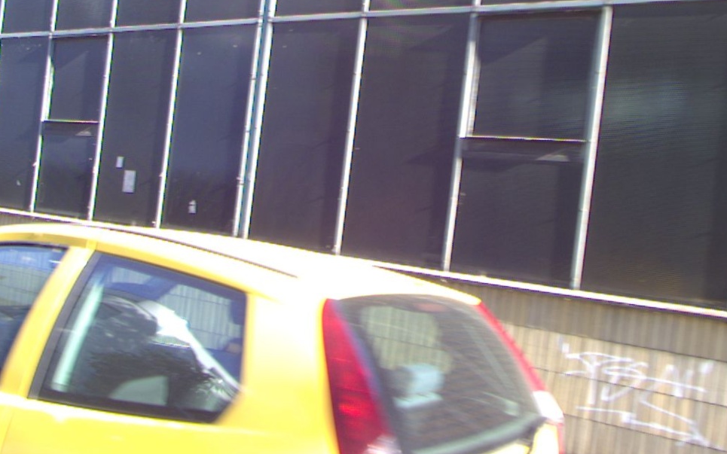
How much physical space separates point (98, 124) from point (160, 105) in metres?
0.87

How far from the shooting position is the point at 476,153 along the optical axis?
553 cm

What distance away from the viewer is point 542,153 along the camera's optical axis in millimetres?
5248

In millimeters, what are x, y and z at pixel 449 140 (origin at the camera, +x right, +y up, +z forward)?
(643, 623, 5582)

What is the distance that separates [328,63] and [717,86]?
2981 millimetres

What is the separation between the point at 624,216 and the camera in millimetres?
4970

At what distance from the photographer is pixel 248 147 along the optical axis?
6.63 metres

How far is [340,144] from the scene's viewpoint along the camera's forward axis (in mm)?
6084

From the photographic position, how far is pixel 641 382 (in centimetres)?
476

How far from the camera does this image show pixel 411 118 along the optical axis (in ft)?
19.3

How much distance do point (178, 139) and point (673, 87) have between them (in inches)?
171

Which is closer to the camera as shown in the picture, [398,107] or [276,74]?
[398,107]

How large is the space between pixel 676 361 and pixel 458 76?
2465 mm

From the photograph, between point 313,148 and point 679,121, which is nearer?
point 679,121

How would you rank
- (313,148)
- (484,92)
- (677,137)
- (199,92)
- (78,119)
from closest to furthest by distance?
(677,137), (484,92), (313,148), (199,92), (78,119)

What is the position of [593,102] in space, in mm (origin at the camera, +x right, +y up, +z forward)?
(1566, 817, 5117)

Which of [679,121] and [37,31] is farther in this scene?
[37,31]

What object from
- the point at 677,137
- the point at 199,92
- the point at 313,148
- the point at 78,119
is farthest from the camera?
the point at 78,119

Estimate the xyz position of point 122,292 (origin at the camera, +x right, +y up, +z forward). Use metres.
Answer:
(-0.77, -0.20, 2.35)

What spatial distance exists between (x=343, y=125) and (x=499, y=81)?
1.35 metres

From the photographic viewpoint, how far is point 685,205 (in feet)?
15.6

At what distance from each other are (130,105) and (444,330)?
6.04m

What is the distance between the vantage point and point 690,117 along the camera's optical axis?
15.6 feet
